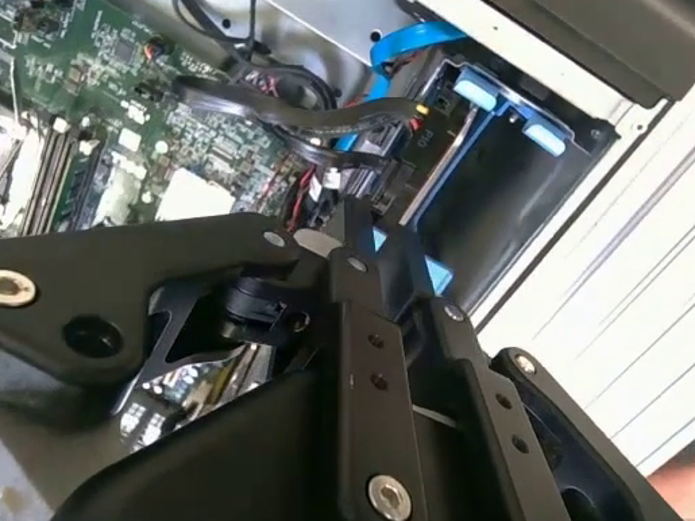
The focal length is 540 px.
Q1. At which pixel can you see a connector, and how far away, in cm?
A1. (x=386, y=138), 22.5 cm

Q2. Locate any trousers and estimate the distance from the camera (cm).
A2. Trousers not found

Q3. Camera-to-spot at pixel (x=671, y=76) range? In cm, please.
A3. 17.2

